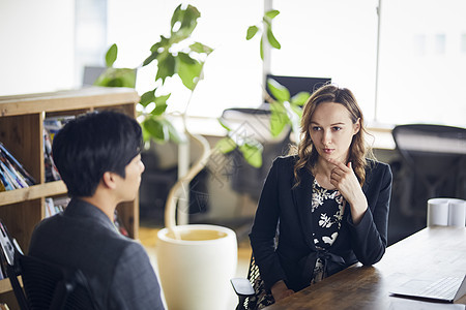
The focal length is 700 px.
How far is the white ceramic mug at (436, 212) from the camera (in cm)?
280.1
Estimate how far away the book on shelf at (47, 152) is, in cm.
302.0
